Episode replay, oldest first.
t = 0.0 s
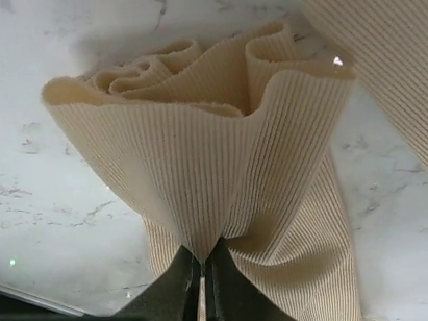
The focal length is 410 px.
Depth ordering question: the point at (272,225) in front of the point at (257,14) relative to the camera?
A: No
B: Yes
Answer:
A
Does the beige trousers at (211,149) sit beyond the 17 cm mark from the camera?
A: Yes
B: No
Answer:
B
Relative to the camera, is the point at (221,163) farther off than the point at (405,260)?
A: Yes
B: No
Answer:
B
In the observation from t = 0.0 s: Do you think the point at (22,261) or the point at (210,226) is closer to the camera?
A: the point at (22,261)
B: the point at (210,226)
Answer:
B
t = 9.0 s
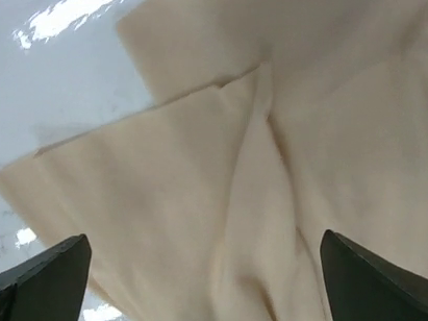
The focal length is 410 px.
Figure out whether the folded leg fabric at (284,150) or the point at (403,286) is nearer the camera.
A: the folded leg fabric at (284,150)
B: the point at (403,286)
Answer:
B
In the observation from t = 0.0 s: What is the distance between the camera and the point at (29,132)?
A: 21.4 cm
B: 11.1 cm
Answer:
B
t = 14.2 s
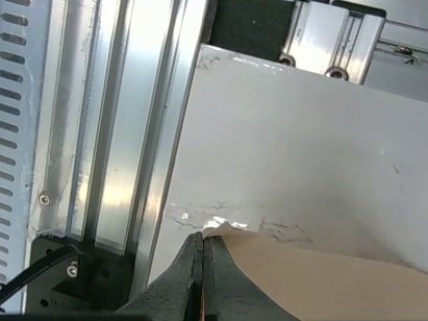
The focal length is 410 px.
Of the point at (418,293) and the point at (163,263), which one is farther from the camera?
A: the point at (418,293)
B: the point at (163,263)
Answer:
B
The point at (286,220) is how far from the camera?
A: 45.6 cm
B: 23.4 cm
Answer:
B
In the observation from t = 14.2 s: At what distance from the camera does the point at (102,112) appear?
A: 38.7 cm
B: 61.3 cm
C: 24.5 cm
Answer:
C
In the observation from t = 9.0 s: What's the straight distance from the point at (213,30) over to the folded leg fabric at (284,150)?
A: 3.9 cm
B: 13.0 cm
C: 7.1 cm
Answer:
C
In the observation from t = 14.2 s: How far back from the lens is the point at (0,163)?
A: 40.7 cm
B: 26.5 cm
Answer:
B
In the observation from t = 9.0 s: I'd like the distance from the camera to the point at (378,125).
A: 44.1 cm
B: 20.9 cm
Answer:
B
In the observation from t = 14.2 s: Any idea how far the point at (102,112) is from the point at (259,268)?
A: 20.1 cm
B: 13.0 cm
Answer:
B
